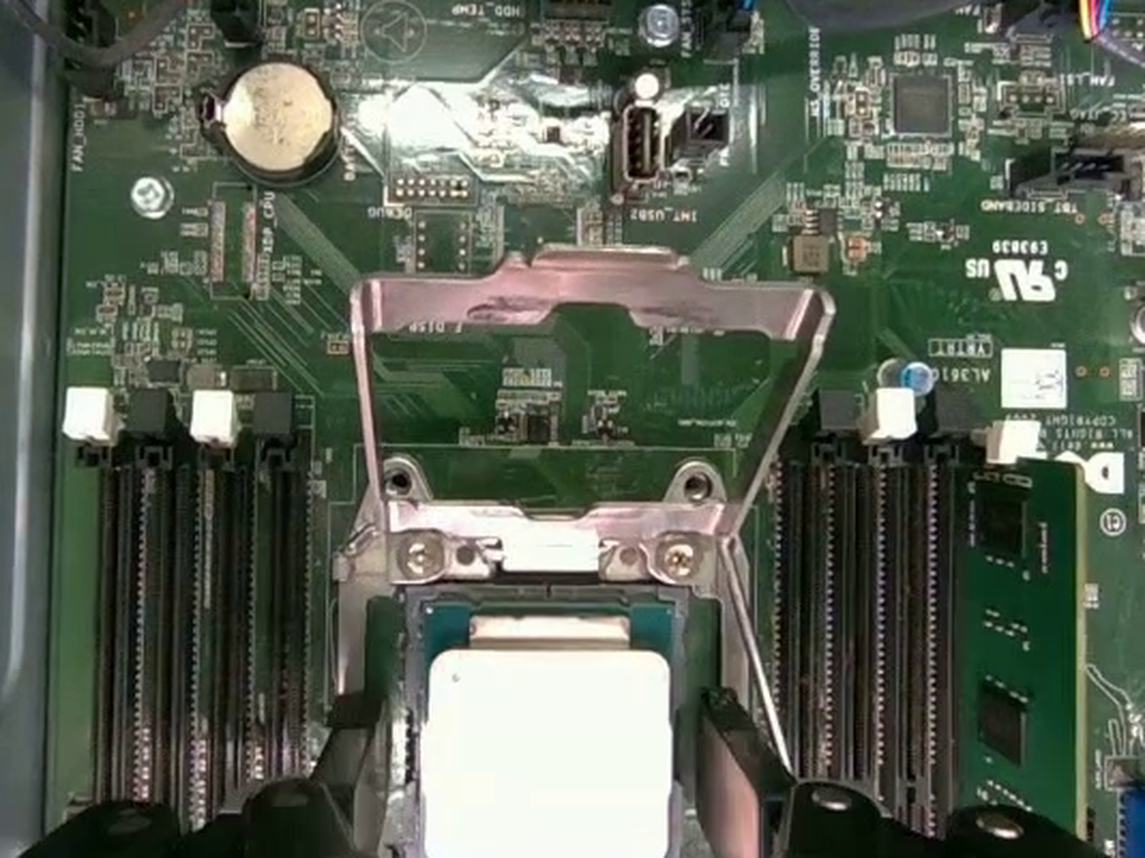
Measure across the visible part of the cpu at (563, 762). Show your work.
True span ≈ 4.3 cm
Edges: (421, 762), (670, 762)
Apparent span = 670 - 421 = 249 px
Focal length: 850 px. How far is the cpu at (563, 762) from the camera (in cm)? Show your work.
Distance = focal length * true span / apparent span = 850 * 4.3 / 249 = 14.7 cm
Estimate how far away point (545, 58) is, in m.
0.161
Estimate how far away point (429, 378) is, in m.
0.158
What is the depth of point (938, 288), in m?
0.163
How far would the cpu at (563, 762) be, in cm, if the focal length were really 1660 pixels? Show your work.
Distance = focal length * true span / apparent span = 1660 * 4.3 / 249 = 28.7 cm
